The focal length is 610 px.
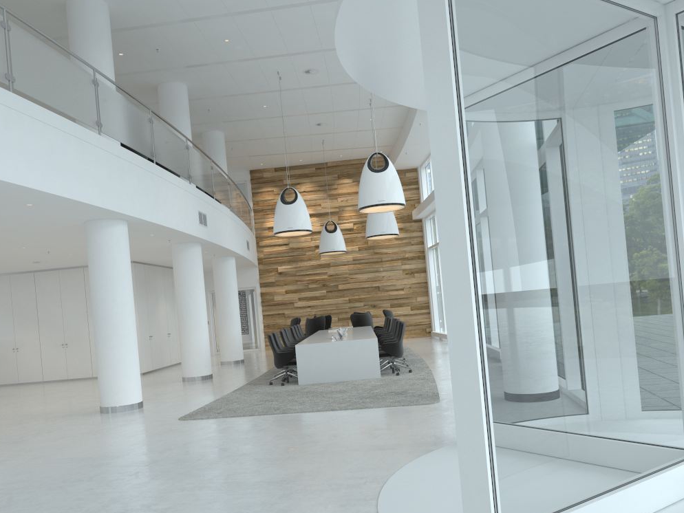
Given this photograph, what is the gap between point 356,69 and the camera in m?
4.69

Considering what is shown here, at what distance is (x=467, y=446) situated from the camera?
2.68 m

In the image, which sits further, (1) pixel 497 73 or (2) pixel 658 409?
(1) pixel 497 73

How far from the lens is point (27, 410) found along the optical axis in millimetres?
10880

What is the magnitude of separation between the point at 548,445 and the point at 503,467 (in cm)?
25

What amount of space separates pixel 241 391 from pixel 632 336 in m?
9.21

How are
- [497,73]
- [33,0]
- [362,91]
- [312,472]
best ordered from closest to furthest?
1. [497,73]
2. [312,472]
3. [33,0]
4. [362,91]

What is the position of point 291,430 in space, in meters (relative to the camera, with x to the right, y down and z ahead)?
(-0.58, 2.00, 6.89)

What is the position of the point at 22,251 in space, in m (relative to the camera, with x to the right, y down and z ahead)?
(-6.65, -0.10, 12.74)

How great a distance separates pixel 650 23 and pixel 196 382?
12.2 m

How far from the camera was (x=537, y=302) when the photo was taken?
2.45m

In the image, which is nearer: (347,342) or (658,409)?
(658,409)

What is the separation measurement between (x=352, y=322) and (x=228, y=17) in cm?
943

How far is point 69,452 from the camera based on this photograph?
265 inches

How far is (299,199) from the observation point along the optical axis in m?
13.6

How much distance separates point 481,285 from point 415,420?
4.52 m

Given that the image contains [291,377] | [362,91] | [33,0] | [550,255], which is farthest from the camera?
[362,91]

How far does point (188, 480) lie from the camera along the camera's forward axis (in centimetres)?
509

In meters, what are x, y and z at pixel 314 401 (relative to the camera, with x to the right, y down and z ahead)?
(-0.40, 2.13, 8.84)

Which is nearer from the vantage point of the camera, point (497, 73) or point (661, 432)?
point (661, 432)

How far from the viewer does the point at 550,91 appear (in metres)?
2.43

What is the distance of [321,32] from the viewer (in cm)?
1219

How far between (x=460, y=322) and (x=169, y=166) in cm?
1009
